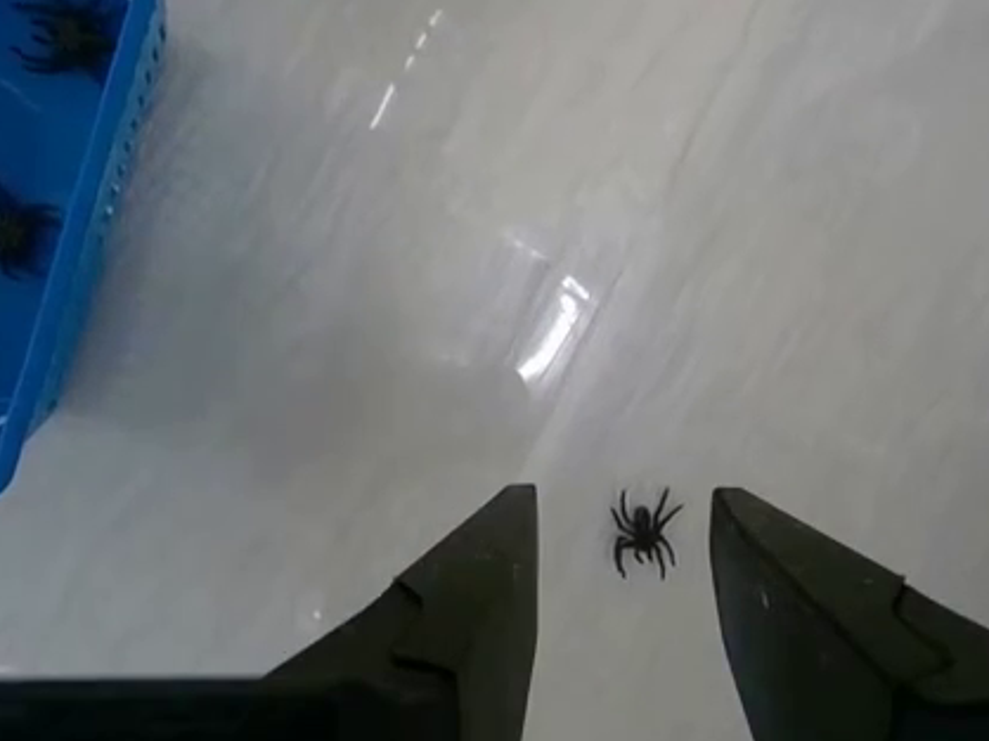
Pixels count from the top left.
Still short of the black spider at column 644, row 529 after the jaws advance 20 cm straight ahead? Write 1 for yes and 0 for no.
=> 0
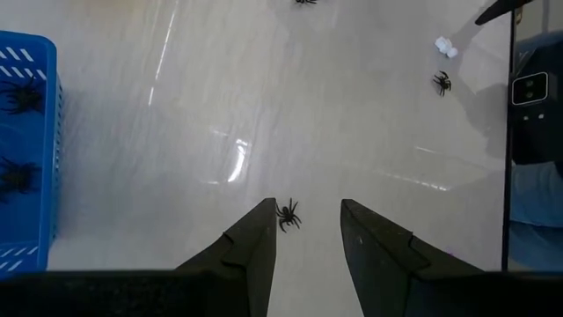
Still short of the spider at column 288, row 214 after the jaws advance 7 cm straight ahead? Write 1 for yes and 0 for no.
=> 1
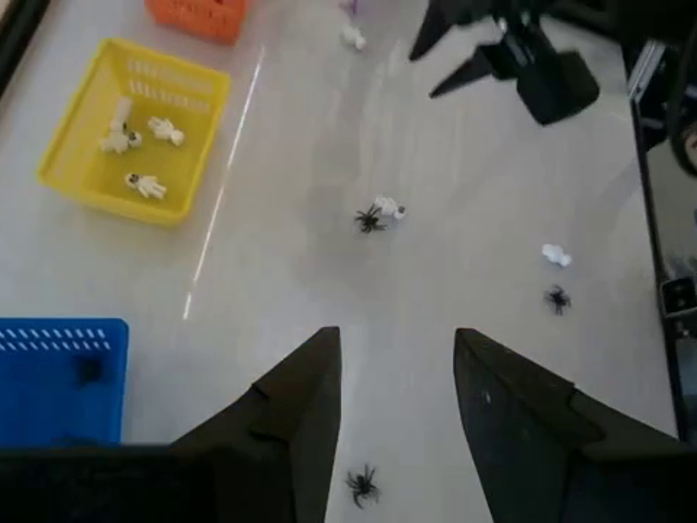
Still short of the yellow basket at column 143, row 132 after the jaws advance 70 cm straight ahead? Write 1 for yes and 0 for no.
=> 0
